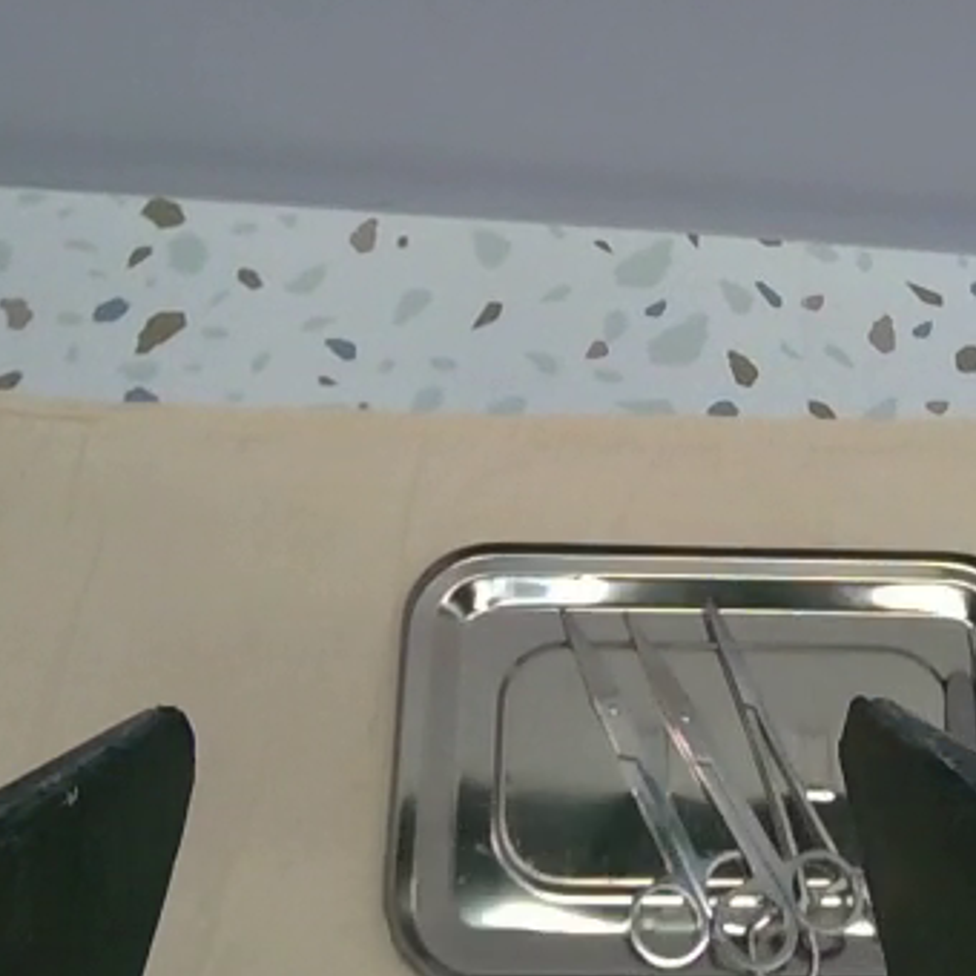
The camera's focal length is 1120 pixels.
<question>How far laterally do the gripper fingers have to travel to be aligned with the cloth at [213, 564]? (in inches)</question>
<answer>That's 5.2 inches left.</answer>
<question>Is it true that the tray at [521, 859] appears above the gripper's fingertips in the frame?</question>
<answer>No.</answer>
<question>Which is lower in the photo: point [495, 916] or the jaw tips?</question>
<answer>Point [495, 916] is lower in the photo.</answer>
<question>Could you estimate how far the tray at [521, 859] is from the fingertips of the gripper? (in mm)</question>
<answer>Looks like 256 millimetres.</answer>
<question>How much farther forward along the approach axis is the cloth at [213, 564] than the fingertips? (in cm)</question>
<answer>20.2 centimetres forward.</answer>
